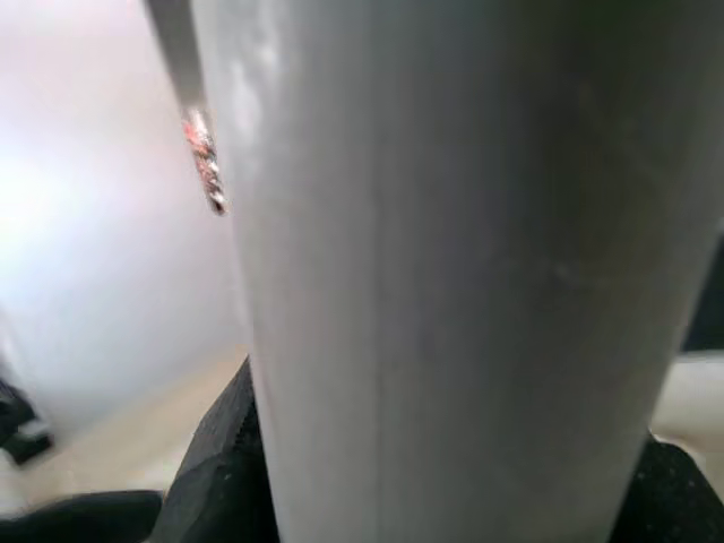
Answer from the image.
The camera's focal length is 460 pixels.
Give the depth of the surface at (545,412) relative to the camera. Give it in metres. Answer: It's roughly 0.052 metres from the lens.
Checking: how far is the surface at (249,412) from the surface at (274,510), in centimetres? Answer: The distance is about 1.4 centimetres.
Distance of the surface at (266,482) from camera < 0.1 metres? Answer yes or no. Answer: yes
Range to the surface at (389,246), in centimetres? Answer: Its depth is about 4.6 centimetres.
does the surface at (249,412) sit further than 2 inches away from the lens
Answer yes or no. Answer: yes
